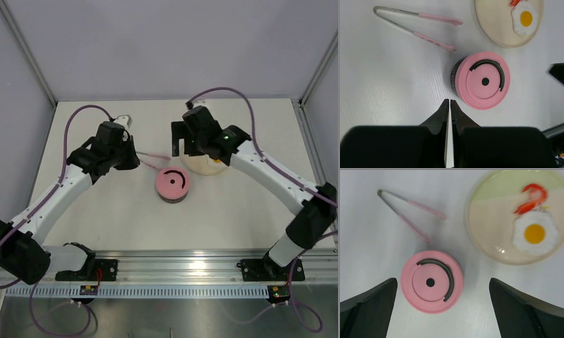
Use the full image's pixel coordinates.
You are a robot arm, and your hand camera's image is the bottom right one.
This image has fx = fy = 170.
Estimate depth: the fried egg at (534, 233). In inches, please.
12.9 in

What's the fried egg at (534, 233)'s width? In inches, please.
3.3 in

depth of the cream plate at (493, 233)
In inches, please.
13.8 in

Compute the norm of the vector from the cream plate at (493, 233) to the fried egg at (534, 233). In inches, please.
3.1 in

